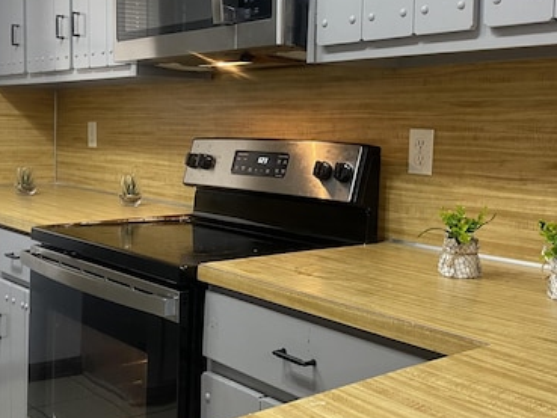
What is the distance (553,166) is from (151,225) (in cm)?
114

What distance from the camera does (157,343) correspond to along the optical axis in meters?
1.60

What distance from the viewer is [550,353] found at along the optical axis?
107 cm

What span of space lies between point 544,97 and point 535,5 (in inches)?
15.5

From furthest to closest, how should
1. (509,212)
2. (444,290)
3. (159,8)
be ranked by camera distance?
(159,8), (509,212), (444,290)

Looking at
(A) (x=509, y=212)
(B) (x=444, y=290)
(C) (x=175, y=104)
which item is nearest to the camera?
(B) (x=444, y=290)

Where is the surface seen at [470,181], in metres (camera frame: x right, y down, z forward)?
(0.47, -0.07, 1.80)

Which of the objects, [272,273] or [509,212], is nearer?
[272,273]

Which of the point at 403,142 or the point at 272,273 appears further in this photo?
the point at 403,142

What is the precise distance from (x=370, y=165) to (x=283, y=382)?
0.71 meters

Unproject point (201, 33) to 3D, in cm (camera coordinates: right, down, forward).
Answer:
(-21, -48, 190)

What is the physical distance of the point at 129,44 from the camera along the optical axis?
217 cm

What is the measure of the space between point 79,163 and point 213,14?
1.67 m

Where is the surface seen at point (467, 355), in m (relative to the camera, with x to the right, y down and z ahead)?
(0.27, 0.21, 1.05)

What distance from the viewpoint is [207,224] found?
225 cm

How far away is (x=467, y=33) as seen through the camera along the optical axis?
4.70ft

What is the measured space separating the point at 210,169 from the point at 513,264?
967 millimetres

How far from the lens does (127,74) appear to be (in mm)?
2314

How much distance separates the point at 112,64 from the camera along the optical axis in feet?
7.75

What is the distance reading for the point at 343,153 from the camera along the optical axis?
1.89 meters

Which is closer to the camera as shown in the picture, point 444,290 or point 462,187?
point 444,290

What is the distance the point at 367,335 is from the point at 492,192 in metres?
0.68

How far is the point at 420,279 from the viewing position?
4.93 feet
